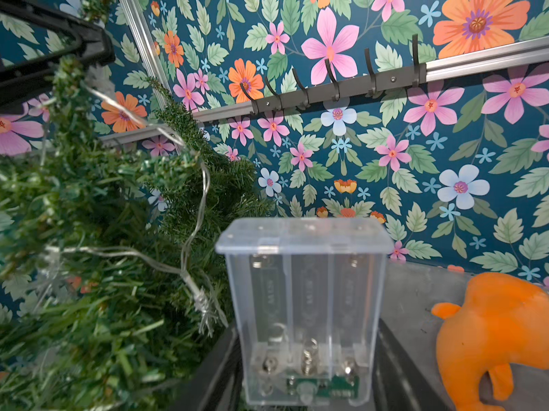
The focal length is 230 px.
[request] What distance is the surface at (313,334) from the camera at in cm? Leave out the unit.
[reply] 7.9
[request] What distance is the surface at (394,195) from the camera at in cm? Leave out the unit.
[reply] 50.6
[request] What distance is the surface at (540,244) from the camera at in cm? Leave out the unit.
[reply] 36.7
